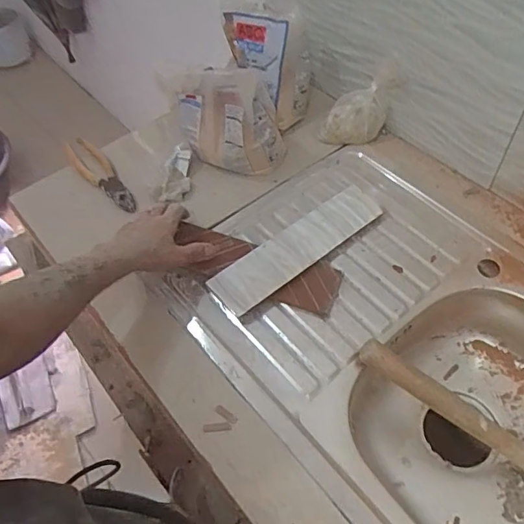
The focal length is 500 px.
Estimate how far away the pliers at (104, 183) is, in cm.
90.6
